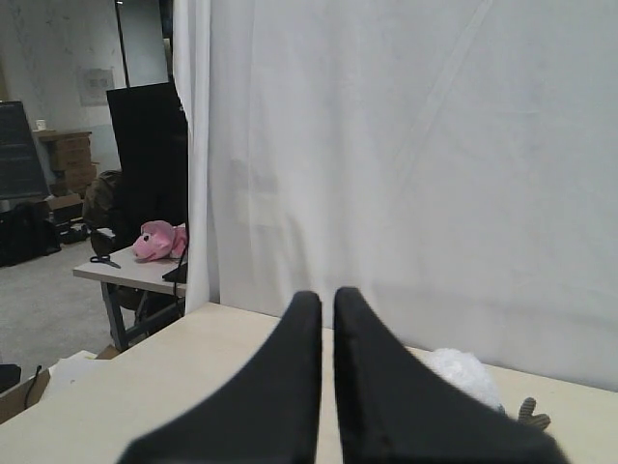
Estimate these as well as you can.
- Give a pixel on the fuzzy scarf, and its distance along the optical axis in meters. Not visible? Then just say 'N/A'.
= N/A
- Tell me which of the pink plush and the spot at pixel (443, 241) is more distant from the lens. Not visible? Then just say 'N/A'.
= pink plush
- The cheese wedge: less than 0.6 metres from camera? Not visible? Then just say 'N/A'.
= N/A
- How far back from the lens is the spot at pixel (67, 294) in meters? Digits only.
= 3.294
